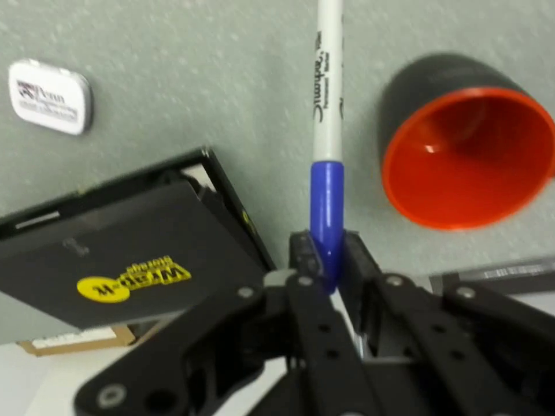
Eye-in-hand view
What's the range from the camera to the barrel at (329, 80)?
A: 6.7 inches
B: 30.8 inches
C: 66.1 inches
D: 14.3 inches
A
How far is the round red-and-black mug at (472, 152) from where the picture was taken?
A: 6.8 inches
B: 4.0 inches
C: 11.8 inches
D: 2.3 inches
C
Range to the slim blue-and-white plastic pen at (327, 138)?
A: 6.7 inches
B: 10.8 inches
A
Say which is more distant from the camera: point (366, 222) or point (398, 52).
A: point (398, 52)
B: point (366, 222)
B
